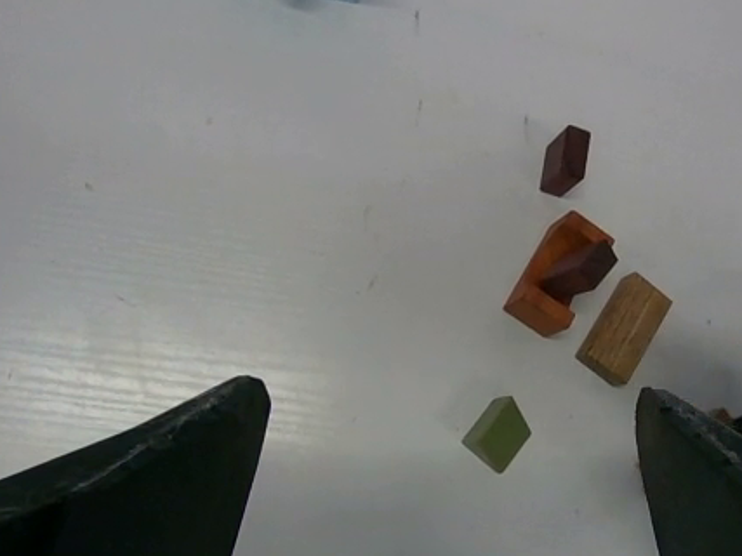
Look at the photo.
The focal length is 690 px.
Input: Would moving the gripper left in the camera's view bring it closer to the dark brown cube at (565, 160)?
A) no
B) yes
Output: A) no
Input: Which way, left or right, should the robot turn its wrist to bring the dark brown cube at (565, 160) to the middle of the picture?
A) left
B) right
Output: B) right
